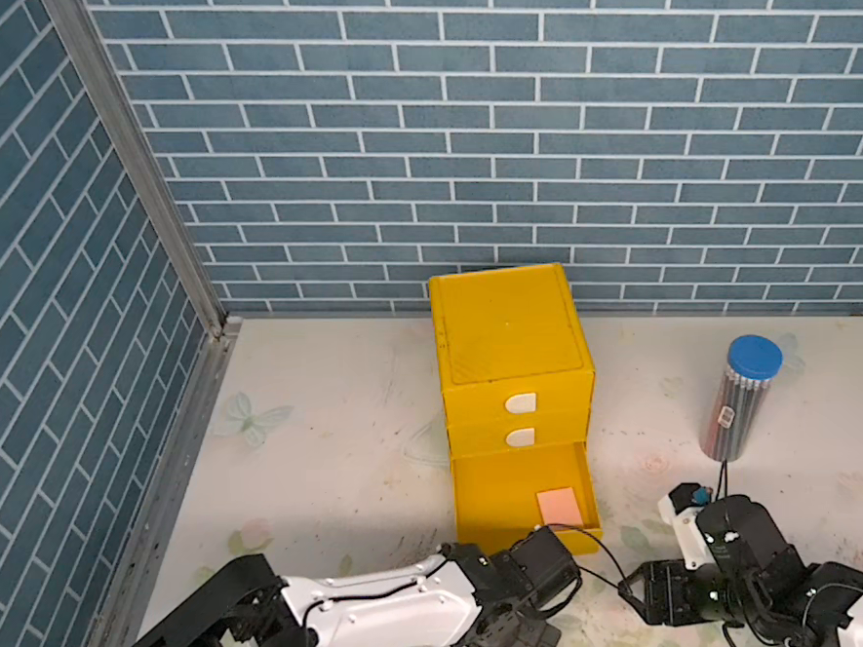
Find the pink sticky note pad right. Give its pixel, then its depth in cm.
(561, 505), 98.4 cm
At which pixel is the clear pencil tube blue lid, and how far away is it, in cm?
(754, 360), 91.9 cm
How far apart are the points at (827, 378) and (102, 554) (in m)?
1.104
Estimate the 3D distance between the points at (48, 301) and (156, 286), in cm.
26.1
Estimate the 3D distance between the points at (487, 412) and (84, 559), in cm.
54.3
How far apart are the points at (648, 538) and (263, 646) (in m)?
0.622
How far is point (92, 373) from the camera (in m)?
0.932
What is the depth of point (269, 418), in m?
1.097
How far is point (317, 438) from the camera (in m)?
1.076
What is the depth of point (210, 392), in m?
1.164
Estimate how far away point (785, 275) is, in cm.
120.8
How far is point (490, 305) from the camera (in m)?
0.940
